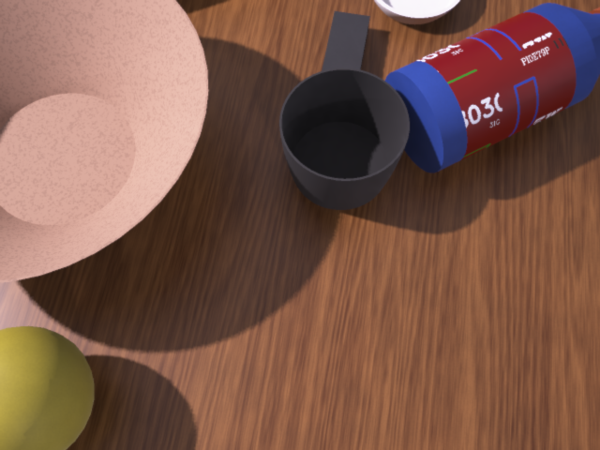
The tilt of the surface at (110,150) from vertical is 90 degrees.
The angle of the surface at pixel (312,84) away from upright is 3 degrees.
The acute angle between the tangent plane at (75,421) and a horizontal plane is 79 degrees.
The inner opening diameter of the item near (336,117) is 2.6 inches.
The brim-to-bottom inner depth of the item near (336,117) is 1.9 inches.
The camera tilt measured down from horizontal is 68 degrees.
